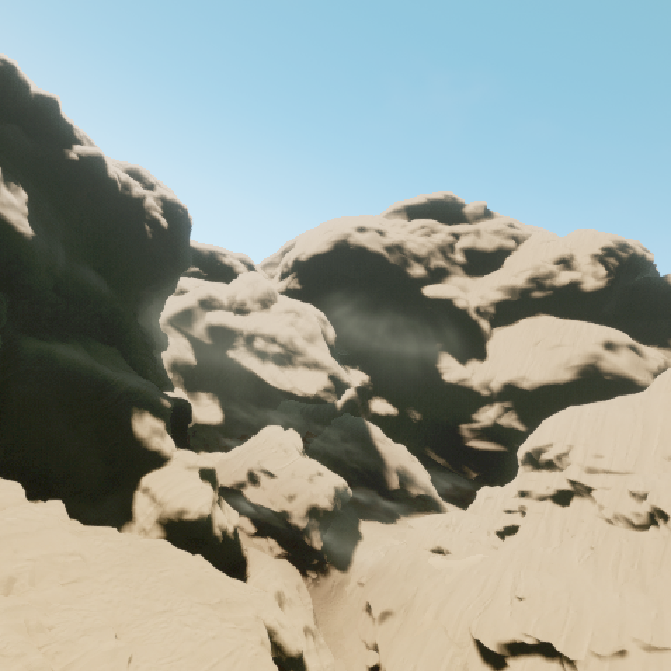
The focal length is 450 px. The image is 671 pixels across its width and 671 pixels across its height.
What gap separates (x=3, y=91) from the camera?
39352mm

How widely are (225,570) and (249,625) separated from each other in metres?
14.2

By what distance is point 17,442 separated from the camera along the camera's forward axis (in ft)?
97.1

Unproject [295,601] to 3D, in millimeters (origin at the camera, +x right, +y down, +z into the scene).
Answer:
(-3434, 21472, 36177)

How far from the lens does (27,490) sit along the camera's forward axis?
98.8 feet

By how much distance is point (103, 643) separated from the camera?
17926 mm

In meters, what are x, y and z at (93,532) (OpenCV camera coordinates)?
(-14.54, 11.79, 25.55)

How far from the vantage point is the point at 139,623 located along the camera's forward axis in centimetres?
2065

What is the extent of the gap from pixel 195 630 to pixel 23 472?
58.2 ft

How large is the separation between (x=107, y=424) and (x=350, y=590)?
30569 millimetres

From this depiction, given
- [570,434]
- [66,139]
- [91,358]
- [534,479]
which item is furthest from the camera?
[534,479]

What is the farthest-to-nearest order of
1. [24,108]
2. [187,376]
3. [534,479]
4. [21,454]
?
1. [187,376]
2. [534,479]
3. [24,108]
4. [21,454]

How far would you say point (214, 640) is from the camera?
848 inches

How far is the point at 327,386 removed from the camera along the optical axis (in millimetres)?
73305

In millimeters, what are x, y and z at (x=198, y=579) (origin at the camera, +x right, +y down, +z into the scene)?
(-8251, 14480, 26063)

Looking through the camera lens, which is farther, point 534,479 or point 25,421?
point 534,479

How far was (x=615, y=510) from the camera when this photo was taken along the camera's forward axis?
4471 centimetres

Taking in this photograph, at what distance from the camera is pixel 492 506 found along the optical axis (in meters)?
65.6

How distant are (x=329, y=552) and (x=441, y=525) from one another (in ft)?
44.6

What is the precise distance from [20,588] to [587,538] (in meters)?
46.9

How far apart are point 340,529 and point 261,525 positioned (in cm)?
1214

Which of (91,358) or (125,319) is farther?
(125,319)

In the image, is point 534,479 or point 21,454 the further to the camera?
point 534,479
